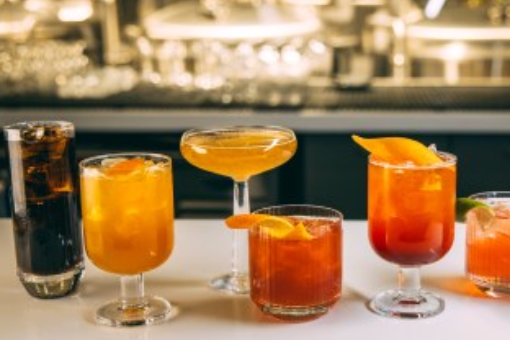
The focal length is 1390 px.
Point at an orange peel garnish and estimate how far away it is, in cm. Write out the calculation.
Position in the image: (398, 149)
Edge pixels: (353, 139), (442, 161)
Apparent size = √((442 - 353)² + (161 - 139)²) = 92 px
Real size ≈ 7.5 cm
Distance = focal length × real size / apparent size = 1390 × 7.5 / 92 = 113.3 cm
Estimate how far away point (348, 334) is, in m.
1.10
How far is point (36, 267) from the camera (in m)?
1.18
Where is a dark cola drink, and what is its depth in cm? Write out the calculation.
Position in the image: (44, 206)
Edge pixels: (38, 121), (53, 296)
Apparent size = √((53 - 38)² + (296 - 121)²) = 176 px
Real size ≈ 14.8 cm
Distance = focal length × real size / apparent size = 1390 × 14.8 / 176 = 116.9 cm
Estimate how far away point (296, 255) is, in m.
1.12
